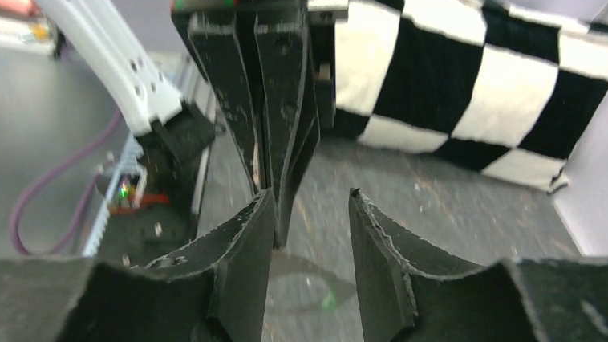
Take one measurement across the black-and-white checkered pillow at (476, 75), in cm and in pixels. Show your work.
Real size: about 28.6 cm
Edges: (448, 159), (501, 2)
Size in the image = sqrt((501 - 448)^2 + (159 - 2)^2) = 166 px
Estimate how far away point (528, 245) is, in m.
0.635
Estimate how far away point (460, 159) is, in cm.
68.3
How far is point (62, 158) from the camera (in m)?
0.506
